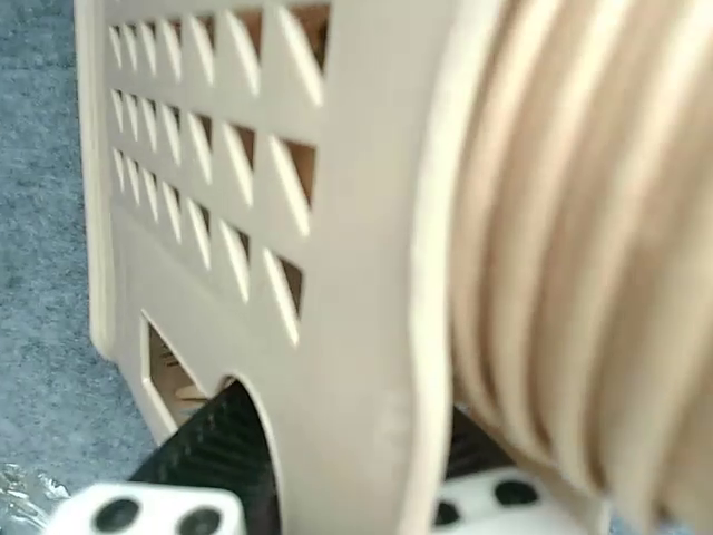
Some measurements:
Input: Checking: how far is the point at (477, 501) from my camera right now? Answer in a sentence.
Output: In camera coordinates, the point at (477, 501) has a depth of 0.075 meters.
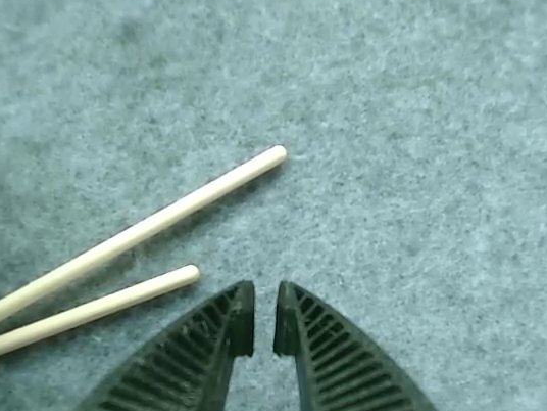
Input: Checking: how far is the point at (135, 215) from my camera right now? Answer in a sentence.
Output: In camera coordinates, the point at (135, 215) has a depth of 0.218 meters.
